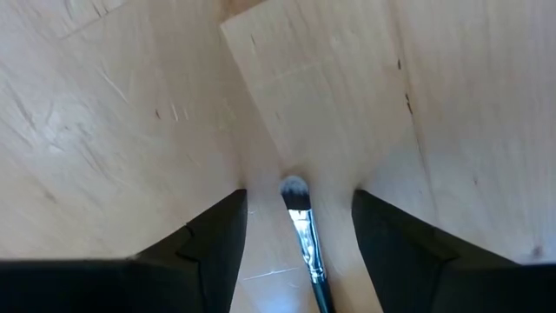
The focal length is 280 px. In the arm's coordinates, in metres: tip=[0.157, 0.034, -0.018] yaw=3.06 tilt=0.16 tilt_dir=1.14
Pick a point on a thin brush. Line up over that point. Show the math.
Thin brush: at (294, 187)
Where the gripper would land: (303, 202)
Error right in the picture ≈ -0.004 m
Error up in the picture ≈ 0.007 m
Picture right, in the arm's axes = (cos(yaw), sin(yaw)) = (cos(3.06), sin(3.06)) = (-0.997, 0.082)
Picture up, in the arm's axes = (-sin(yaw), cos(yaw)) = (-0.082, -0.997)
Move = error right × picture right + error up × picture up = -0.004 × (-0.997, 0.082) + 0.007 × (-0.082, -0.997) = (0.003, -0.007) m
New position = tip + move = (0.157, 0.034) + (0.003, -0.007) = (0.160, 0.027) m
Distance to move = √(0.003² + (-0.007)²) = 0.008 m
Lined up already (within 0.02 m)? 0.008 < 0.02, so yes
